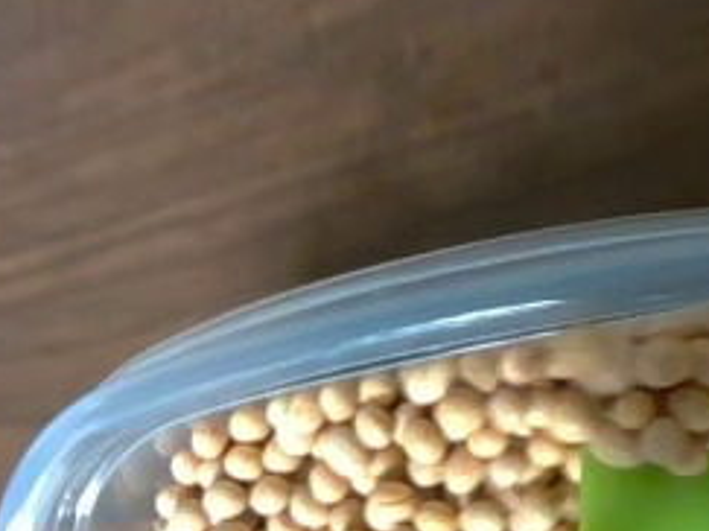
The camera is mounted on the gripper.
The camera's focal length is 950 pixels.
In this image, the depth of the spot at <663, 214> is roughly 17.5 cm.
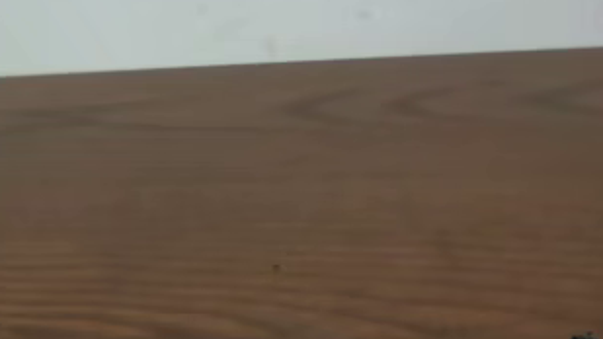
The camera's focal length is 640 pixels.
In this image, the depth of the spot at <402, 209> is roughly 40.8 cm.
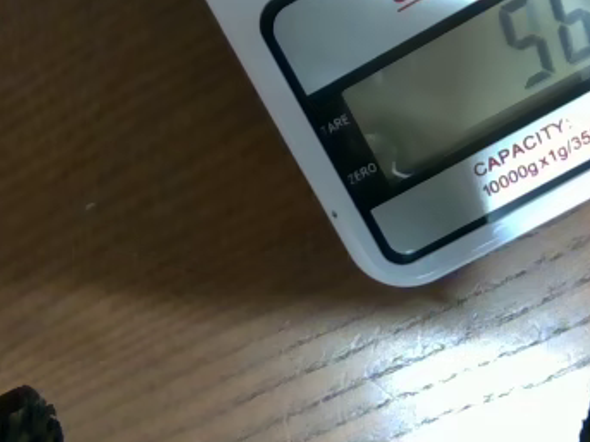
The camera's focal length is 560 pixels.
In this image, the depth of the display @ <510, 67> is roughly 10.2 cm.
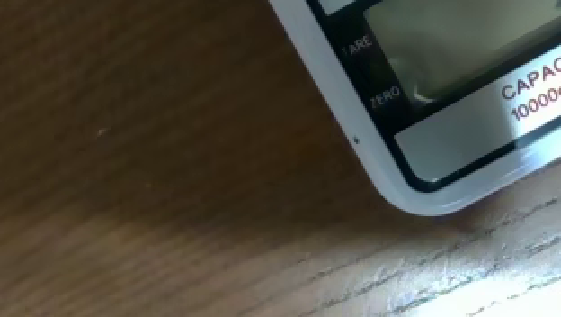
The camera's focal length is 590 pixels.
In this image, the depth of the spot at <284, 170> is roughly 13.0 cm.
